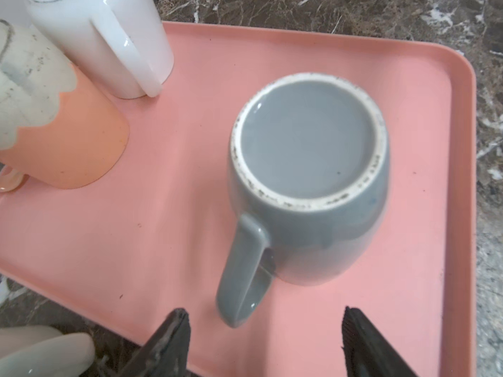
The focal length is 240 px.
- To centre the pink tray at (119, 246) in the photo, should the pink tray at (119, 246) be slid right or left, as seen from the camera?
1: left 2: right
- 2
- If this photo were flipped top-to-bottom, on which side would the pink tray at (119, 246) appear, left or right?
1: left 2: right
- 1
